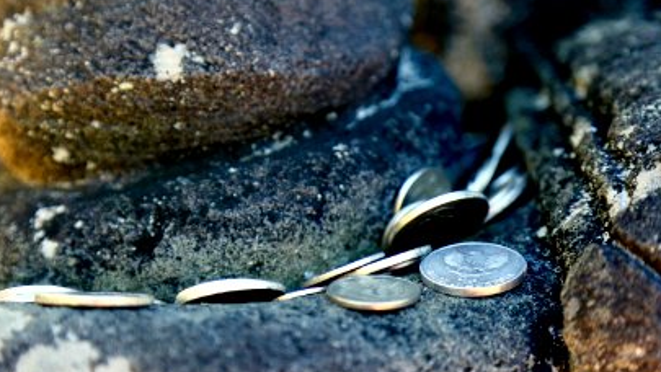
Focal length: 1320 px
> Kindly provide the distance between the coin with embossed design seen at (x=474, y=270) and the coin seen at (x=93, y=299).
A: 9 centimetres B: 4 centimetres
A
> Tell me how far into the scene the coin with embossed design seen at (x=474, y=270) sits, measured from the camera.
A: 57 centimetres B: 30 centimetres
B
